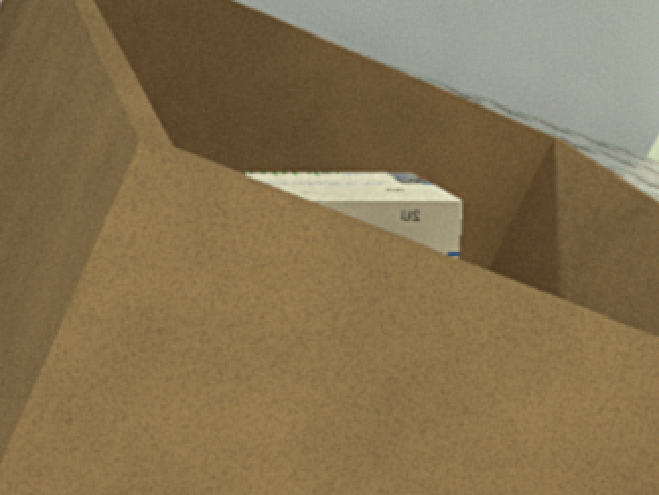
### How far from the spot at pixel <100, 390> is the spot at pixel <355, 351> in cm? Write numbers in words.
Seven centimetres

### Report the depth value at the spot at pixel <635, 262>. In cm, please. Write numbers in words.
Ninety centimetres

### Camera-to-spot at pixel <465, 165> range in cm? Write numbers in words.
One hundred four centimetres

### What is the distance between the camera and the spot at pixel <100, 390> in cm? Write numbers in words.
Forty centimetres

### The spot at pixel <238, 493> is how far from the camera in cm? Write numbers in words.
Forty-two centimetres

